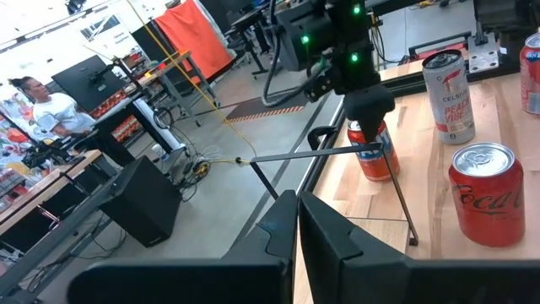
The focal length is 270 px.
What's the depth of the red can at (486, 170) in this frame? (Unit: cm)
Roughly 27.9 cm.
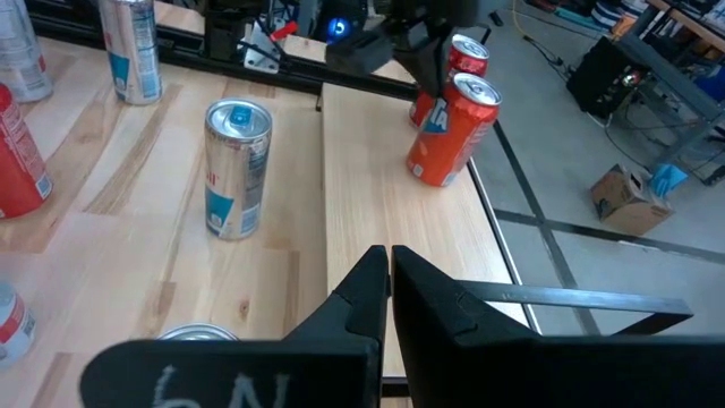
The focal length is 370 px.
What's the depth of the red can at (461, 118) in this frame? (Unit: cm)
Roughly 38.1 cm.
